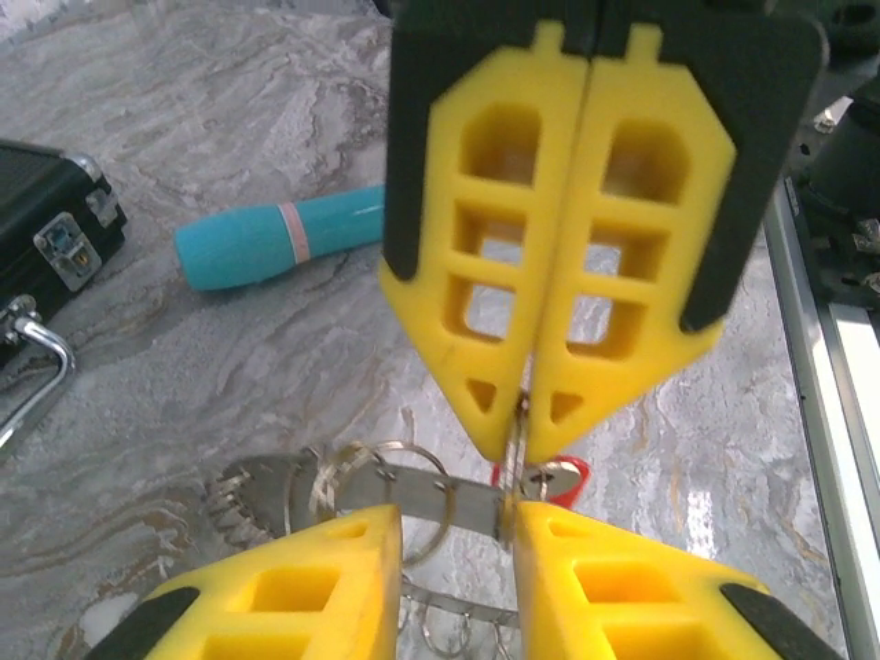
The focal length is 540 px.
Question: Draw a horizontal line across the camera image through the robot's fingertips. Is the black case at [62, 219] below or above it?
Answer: The black case at [62, 219] appears above the robot's fingertips in the camera image.

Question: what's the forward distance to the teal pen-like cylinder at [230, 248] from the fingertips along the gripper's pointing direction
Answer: I'd say 22.2 centimeters.

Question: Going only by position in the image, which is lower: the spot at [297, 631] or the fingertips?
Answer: The spot at [297, 631] is lower in the image.

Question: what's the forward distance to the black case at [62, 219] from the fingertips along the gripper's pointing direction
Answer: I'd say 22.3 centimeters.

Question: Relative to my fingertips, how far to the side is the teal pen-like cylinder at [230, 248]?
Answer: For the teal pen-like cylinder at [230, 248]: 12.5 centimeters to the left.

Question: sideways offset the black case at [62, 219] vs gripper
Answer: It comes to 21.8 centimeters to the left.

